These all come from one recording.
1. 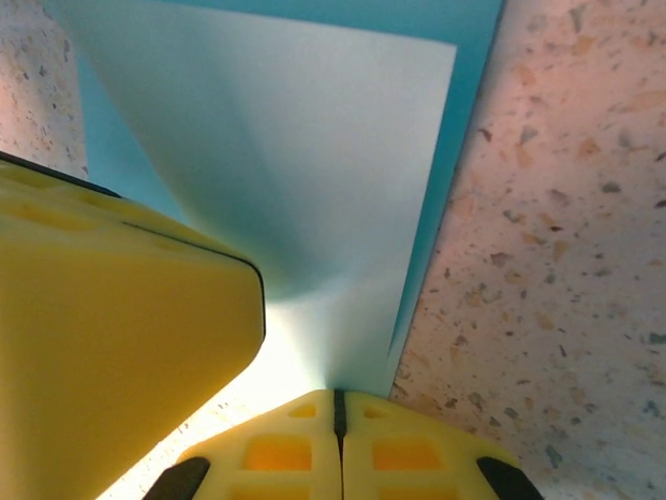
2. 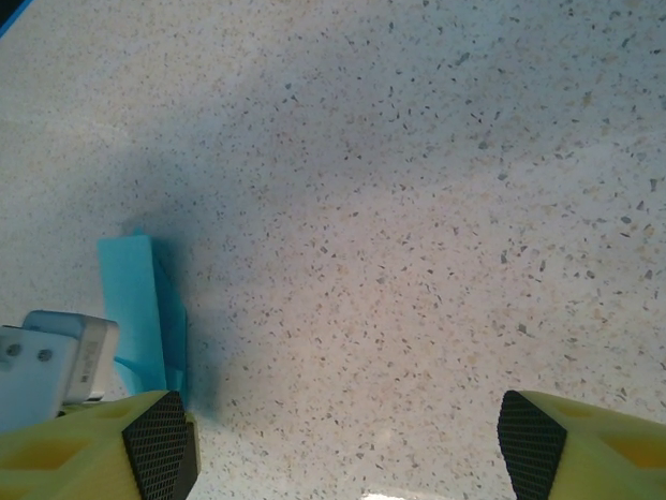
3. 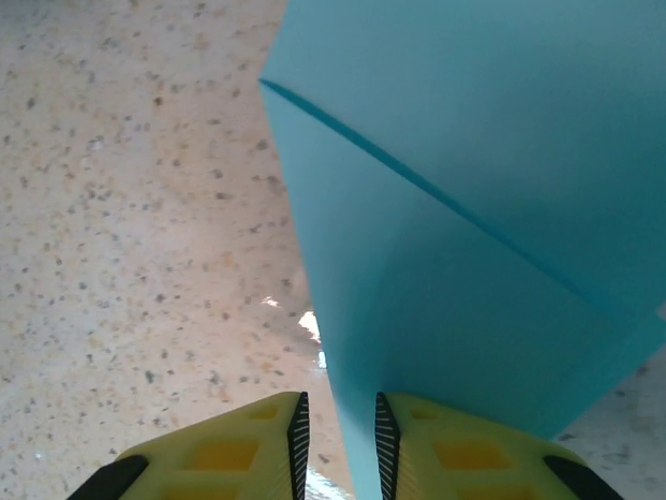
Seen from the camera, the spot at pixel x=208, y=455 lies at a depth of 6.9 centimeters.
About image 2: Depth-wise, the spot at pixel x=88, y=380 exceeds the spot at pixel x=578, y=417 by 13.4 centimeters.
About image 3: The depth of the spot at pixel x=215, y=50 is 10.7 centimeters.
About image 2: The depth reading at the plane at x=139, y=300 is 31.1 centimeters.
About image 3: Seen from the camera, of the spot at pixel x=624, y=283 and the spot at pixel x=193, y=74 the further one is the spot at pixel x=193, y=74.
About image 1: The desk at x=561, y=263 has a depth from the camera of 6.1 centimeters.
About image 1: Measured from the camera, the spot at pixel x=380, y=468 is 6.7 centimeters away.
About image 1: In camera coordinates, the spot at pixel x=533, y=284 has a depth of 6.4 centimeters.
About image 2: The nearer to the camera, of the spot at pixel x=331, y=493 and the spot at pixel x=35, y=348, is the spot at pixel x=35, y=348.
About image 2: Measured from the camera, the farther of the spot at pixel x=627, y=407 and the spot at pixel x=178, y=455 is the spot at pixel x=627, y=407.
